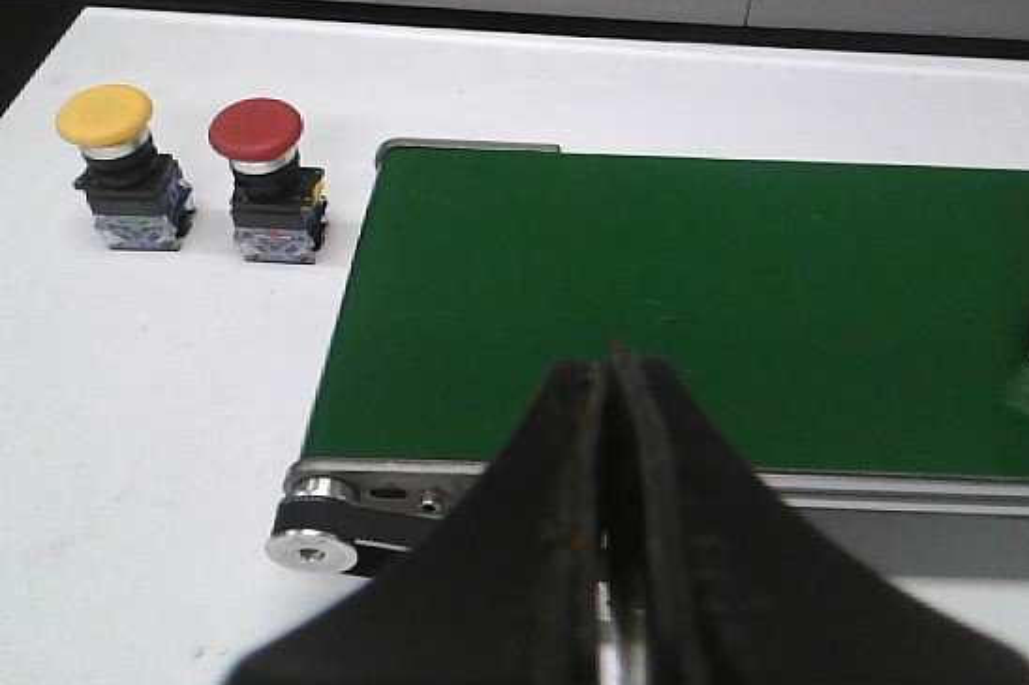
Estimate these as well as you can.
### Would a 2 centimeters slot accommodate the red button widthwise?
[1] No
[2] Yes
1

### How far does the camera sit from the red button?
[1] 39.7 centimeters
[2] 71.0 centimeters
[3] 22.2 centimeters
1

